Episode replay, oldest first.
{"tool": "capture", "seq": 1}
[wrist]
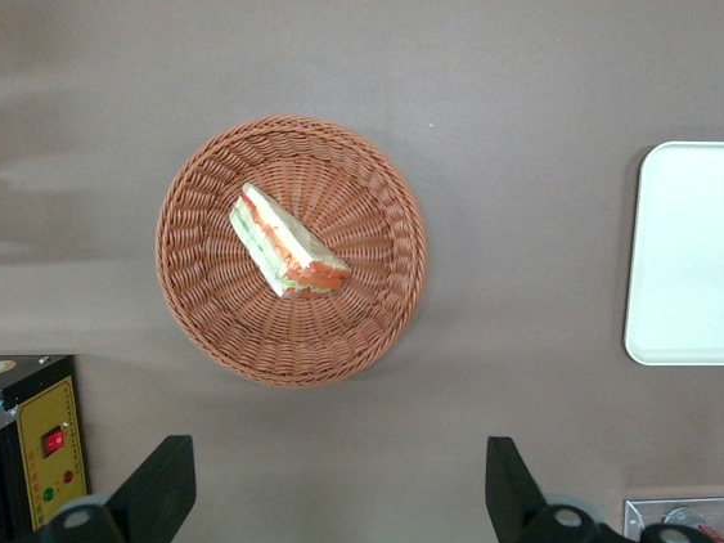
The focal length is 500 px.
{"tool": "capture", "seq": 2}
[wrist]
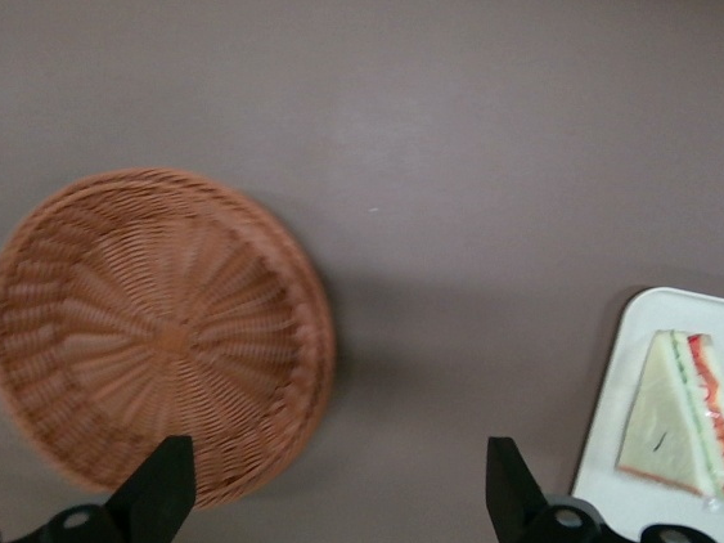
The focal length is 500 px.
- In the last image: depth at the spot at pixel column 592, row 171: 44 cm
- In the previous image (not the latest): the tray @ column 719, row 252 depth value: 57 cm
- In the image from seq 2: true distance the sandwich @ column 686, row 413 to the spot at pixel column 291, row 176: 43 cm
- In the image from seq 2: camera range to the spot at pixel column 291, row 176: 45 cm
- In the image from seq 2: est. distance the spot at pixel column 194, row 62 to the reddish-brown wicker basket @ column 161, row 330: 24 cm
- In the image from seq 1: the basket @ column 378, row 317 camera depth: 58 cm
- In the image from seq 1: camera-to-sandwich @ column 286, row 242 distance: 49 cm
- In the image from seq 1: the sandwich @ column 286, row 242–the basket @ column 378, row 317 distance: 15 cm
